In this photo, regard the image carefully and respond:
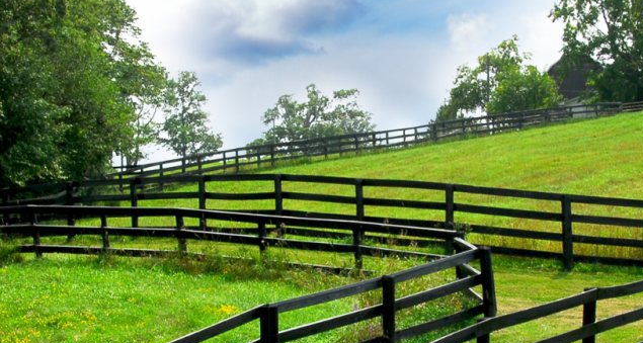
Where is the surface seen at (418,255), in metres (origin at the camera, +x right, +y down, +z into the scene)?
(1.68, 1.45, 16.53)

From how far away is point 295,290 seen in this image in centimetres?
1576

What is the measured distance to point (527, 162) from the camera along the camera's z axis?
120 feet

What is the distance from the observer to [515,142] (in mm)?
45038

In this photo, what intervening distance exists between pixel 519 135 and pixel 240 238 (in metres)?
32.8

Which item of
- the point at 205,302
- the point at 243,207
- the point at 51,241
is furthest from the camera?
the point at 243,207

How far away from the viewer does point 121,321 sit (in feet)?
44.6

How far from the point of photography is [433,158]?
41559 millimetres

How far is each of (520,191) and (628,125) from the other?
29530 mm

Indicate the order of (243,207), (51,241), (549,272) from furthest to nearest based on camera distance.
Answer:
1. (243,207)
2. (51,241)
3. (549,272)

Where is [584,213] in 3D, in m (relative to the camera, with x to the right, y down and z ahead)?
(6.50, 1.05, 23.53)

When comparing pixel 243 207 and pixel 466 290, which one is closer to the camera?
pixel 466 290

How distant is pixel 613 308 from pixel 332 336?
4.56 m

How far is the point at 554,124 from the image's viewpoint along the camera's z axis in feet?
171

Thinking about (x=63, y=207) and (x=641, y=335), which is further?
(x=63, y=207)

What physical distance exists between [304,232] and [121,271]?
5.99 metres

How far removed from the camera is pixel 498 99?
76577mm

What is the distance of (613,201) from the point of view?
1780 centimetres

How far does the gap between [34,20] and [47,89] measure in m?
2.33

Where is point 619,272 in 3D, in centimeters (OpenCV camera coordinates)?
(545, 185, 1734)

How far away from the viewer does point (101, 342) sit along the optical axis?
1266cm

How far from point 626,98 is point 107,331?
57.0 metres

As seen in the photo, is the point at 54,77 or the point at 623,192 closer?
the point at 623,192
